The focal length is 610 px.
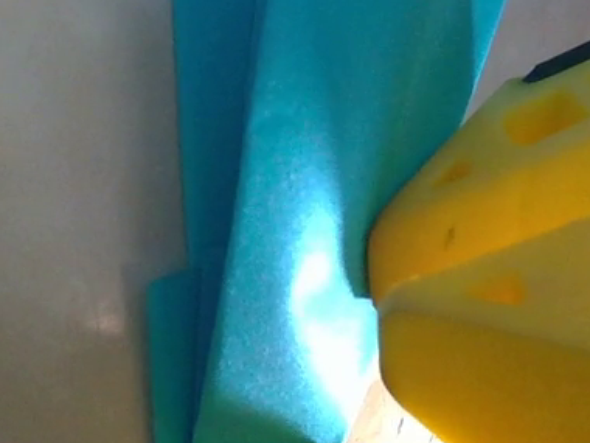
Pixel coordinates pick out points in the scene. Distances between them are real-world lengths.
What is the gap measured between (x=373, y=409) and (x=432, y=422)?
0.036 metres

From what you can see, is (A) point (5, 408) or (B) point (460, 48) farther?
(B) point (460, 48)

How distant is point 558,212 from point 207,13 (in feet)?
0.157

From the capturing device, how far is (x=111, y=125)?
0.063 m

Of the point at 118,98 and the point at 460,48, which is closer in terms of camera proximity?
the point at 118,98

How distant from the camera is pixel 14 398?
59mm

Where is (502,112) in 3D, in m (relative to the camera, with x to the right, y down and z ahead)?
(0.029, -0.015, 0.085)

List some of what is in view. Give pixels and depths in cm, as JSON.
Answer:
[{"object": "table", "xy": [0, 195], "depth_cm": 5.6}, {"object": "blue paper", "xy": [342, 117], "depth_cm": 7.4}]

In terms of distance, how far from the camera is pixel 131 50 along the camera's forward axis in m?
0.063

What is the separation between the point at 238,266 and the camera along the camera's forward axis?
0.071m

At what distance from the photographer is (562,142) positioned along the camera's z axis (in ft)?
0.240

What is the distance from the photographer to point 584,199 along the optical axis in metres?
0.074

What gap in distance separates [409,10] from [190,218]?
3.7 cm

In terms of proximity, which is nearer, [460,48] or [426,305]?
[426,305]

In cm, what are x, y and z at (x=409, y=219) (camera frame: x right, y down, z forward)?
(1.5, 0.0, 7.7)

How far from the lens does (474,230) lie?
0.077 metres

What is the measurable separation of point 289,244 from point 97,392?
2.7 cm

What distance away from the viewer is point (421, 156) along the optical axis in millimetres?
85
